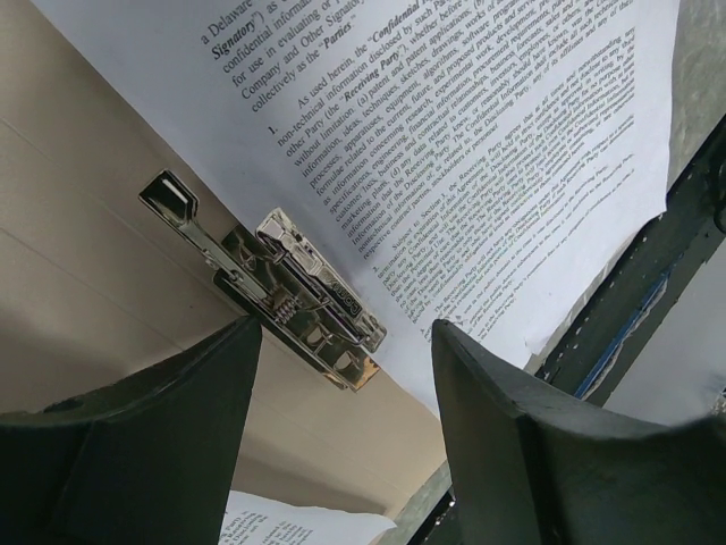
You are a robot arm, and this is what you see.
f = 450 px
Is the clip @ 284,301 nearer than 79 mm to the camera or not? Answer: no
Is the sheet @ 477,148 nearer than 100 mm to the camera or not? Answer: no
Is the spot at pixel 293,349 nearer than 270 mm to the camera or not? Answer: yes
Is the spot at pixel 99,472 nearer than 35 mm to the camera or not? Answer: no
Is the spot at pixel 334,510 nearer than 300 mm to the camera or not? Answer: yes
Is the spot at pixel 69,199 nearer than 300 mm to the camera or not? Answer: yes
